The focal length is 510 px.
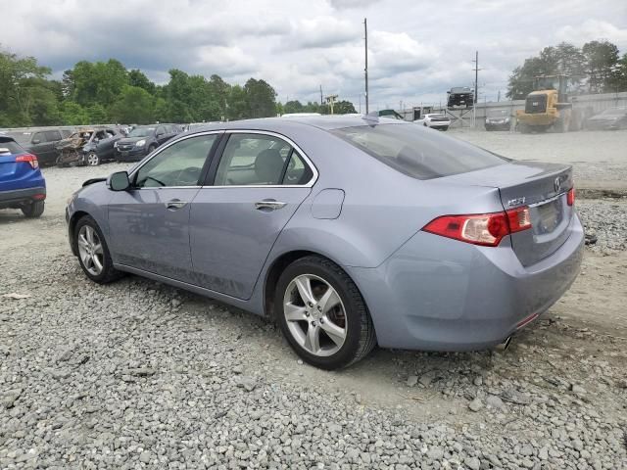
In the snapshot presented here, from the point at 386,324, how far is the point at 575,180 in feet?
31.2

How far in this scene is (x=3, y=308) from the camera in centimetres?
462

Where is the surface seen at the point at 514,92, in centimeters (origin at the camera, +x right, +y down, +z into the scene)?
(2878, -2038, 7338)

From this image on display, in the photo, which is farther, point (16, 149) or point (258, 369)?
point (16, 149)

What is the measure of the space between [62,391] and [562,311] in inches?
142

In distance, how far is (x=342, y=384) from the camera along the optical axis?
10.3ft

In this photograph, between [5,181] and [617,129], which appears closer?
[5,181]

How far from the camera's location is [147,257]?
4.37 meters

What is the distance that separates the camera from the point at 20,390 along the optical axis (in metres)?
3.21

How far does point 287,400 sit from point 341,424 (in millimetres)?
382

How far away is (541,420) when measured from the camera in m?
2.69

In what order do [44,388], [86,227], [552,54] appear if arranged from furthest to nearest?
[552,54] > [86,227] > [44,388]

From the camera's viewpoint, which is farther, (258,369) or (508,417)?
(258,369)

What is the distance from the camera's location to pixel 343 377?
3201 millimetres

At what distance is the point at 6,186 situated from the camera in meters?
8.64

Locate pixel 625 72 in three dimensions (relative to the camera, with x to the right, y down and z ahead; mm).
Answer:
(36400, -18914, 59875)

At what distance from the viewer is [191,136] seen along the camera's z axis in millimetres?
4145

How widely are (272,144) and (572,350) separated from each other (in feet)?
7.98

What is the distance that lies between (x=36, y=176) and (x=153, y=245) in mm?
6166

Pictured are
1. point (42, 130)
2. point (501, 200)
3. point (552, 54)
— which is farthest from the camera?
point (552, 54)

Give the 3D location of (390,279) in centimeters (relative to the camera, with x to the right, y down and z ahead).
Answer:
(41, 24, 275)

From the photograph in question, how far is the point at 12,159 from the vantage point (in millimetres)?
8695

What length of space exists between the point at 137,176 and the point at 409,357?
2.82 m
